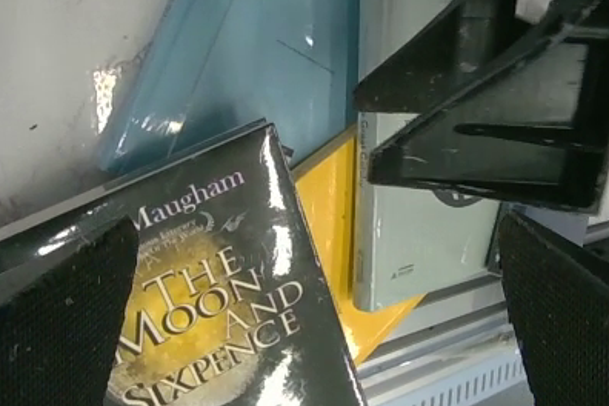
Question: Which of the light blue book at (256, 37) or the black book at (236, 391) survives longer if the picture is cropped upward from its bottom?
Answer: the light blue book

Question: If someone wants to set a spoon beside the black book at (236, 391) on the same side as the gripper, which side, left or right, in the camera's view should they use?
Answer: right

